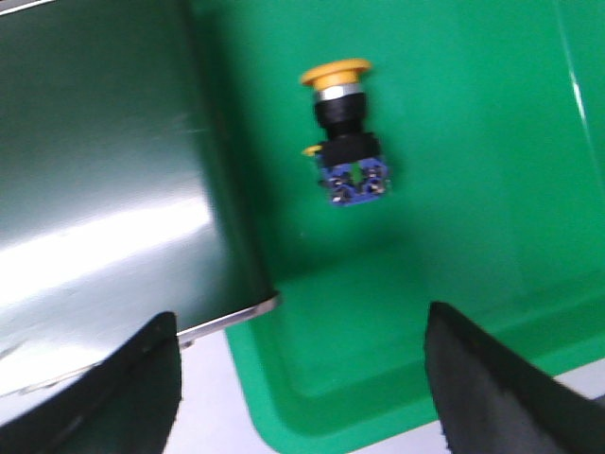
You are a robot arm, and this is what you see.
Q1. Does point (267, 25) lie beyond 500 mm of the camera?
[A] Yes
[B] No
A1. B

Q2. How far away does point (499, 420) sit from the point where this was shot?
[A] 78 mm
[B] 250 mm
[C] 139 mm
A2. A

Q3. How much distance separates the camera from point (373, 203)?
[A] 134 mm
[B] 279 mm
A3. B

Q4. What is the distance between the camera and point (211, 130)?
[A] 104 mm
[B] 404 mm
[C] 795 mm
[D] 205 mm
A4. D

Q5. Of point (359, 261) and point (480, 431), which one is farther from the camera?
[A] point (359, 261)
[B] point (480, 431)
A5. A

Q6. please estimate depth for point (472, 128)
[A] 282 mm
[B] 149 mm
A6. A

